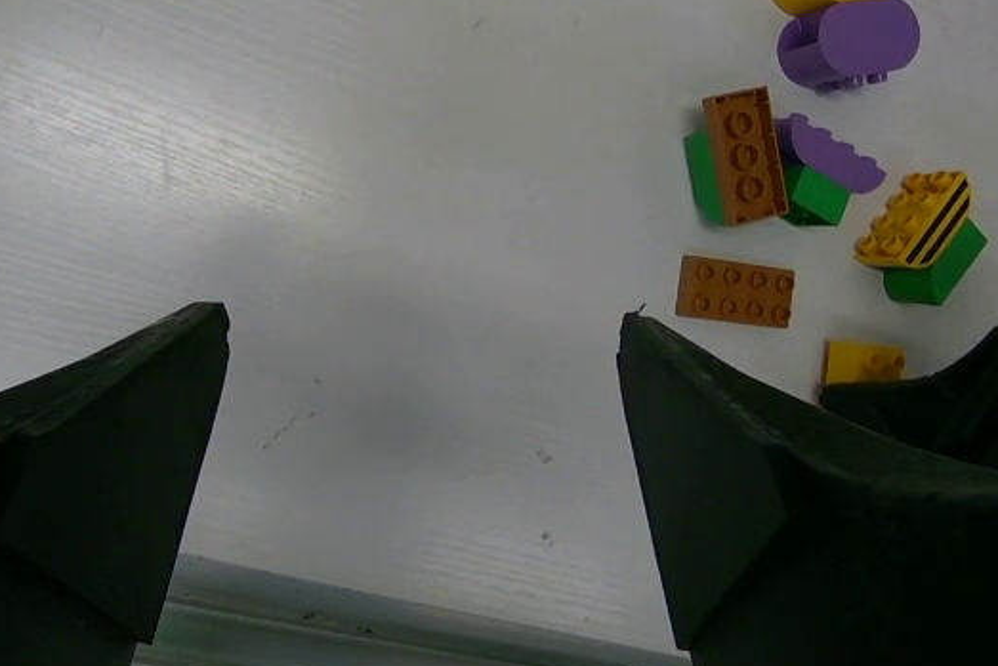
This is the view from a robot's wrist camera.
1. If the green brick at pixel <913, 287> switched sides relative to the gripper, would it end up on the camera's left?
yes
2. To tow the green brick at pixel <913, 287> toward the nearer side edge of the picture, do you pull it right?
yes
